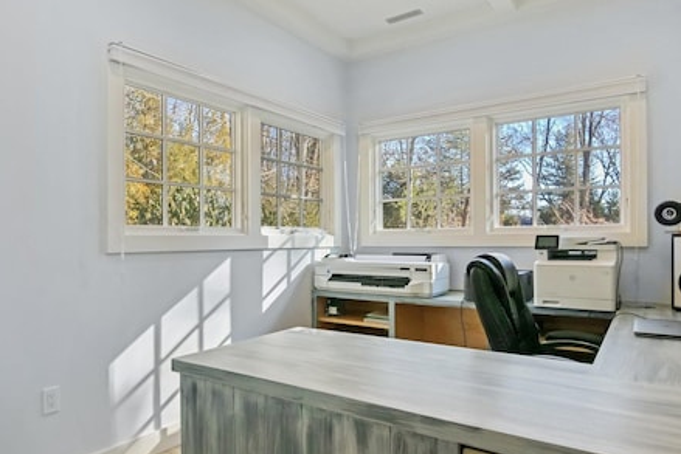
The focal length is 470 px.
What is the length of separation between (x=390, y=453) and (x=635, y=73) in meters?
2.99

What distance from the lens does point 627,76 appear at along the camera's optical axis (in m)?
2.93

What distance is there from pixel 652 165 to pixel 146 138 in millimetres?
2946

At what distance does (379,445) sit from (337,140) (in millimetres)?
3340

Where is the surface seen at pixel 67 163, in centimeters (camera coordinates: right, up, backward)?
(-125, 29, -214)

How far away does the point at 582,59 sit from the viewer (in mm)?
3106

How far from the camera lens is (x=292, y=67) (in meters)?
3.51

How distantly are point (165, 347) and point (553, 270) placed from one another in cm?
220

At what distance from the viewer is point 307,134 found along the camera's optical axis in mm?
3767

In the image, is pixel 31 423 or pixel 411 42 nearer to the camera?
pixel 31 423

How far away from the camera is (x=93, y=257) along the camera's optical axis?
222 centimetres

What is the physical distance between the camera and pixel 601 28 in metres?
3.05

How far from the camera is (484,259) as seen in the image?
6.67ft

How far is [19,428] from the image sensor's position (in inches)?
75.9

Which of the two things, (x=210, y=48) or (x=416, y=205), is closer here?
(x=210, y=48)

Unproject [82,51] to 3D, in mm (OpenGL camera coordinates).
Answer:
(-1215, 823, -2223)

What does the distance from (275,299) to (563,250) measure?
187cm

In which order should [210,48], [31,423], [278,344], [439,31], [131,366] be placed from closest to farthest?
[278,344], [31,423], [131,366], [210,48], [439,31]

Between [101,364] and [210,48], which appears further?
[210,48]

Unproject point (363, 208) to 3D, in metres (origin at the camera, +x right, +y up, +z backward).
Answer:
(0.20, 0.15, -4.01)

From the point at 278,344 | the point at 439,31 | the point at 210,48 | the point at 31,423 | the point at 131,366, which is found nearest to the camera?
the point at 278,344

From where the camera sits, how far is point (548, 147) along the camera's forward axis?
3.31 meters

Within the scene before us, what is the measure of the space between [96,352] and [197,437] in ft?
4.44
